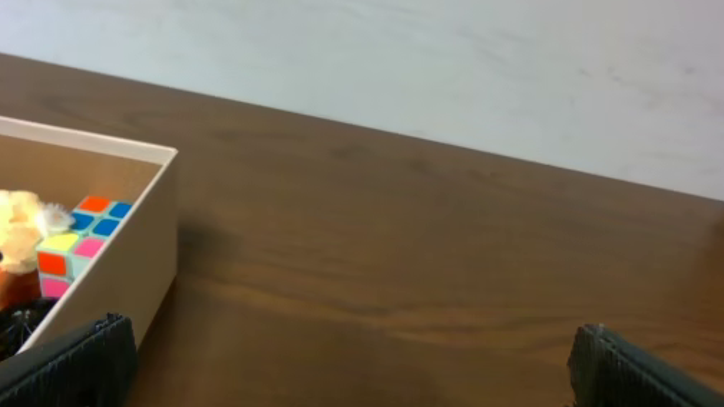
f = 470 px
1. Okay, how far behind the spot at pixel x=155, y=323 does the spot at pixel x=657, y=36 sit (mm)? No need to be exact.
247
2. Based on this photo, what's the distance between the spot at pixel x=155, y=323 and the spot at pixel x=63, y=344 (mm)? No need to be exact.
233
3. is the spot at pixel x=587, y=102 more distant from the lens than the spot at pixel x=232, y=374
yes
4. Depth-wise, which is further back, the spot at pixel x=597, y=346 or the spot at pixel x=476, y=175?
spot at pixel x=476, y=175
5. What's the distance to the spot at pixel x=63, y=344 from the camera position (mm)? No need to be exact.
80
6. Measure the straight-line distance from the spot at pixel x=587, y=102 to the spot at pixel x=597, y=346. Use mm. No need to be exact.
574
